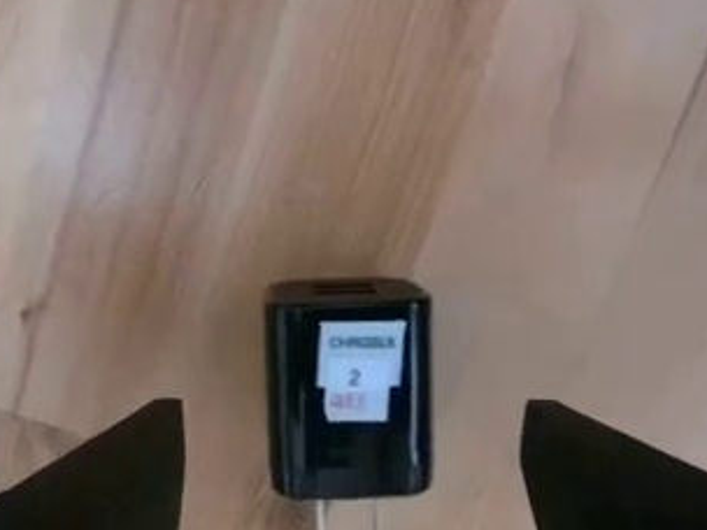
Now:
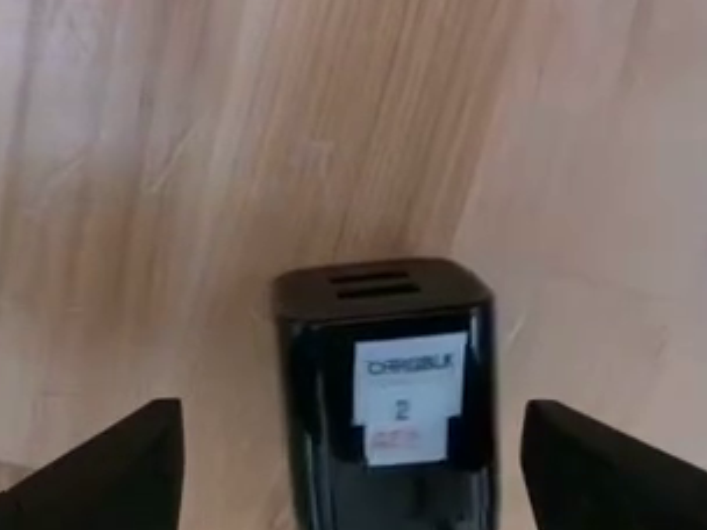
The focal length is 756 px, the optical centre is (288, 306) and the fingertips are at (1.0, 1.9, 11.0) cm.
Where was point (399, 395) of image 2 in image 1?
[352, 365]
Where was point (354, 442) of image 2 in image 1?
[317, 401]
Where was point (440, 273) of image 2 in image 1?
[396, 285]
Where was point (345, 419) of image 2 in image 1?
[311, 382]
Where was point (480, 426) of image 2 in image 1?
[416, 396]
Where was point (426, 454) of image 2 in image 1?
[371, 415]
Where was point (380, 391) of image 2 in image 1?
[338, 361]
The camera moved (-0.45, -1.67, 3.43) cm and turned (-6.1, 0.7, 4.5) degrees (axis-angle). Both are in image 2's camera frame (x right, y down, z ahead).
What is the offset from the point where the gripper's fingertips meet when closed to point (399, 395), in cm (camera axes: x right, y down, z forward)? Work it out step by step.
Match in image 1: (352, 365)
Lens distortion: small
Corrected for the turn = (352, 365) rotated by (6.1, -0.7, -4.5) degrees = (344, 280)
Disparity in y = 280 - 395 = -115 px
Pixels from centre = 280 - 306 = -26 px
Depth = (focal length * move down - pixels from centre * move ahead) / disparity = (756 * (-1.67) - (-26) * 3.43) / (-115) = (-1262.52 - (-89.18)) / (-115) = -1173.34 / (-115) = 10.2 cm
Right of the camera = (x - centre x) * depth / focal length = (399 - 288) * 10.2 / 756 = 1.5 cm
Down from the camera = (y - centre y) * depth / focal length = (395 - 306) * 10.2 / 756 = 1.2 cm
From the fingertips = (right, down, depth) - fingertips = (1.5, 1.2, 10.2) - (1.0, 1.9, 11.0) = (0.5, -0.7, -0.8) cm
Between the fingers? yes
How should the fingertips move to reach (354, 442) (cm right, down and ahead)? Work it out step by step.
Match in image 1: (317, 401)
Lens distortion: small
Corrected for the turn = (317, 401) rotated by (6.1, -0.7, -4.5) degrees = (312, 318)
Disparity in y = 318 - 442 = -124 px
Pixels from centre = 318 - 306 = 12 px
Depth = (focal length * move down - pixels from centre * move ahead) / disparity = (756 * (-1.67) - 12 * 3.43) / (-124) = (-1262.52 - 41.16) / (-124) = -1303.68 / (-124) = 10.5 cm
Right of the camera = (x - centre x) * depth / focal length = (354 - 288) * 10.5 / 756 = 0.9 cm
Down from the camera = (y - centre y) * depth / focal length = (442 - 306) * 10.5 / 756 = 1.9 cm
From the fingertips = (right, down, depth) - fingertips = (0.9, 1.9, 10.5) - (1.0, 1.9, 11.0) = (-0.1, 0.0, -0.5) cm
Between the fingers? yes
